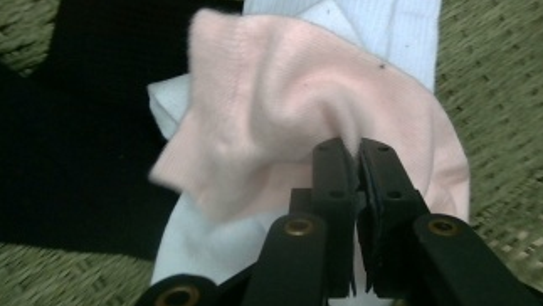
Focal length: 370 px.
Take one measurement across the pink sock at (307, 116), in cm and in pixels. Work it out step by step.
Actual size ≈ 10.2 cm
Edge pixels: (185, 116), (446, 116)
Apparent size = 446 - 185 = 261 px
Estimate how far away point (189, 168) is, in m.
0.135
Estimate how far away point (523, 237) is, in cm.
17.4
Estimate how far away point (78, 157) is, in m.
0.143
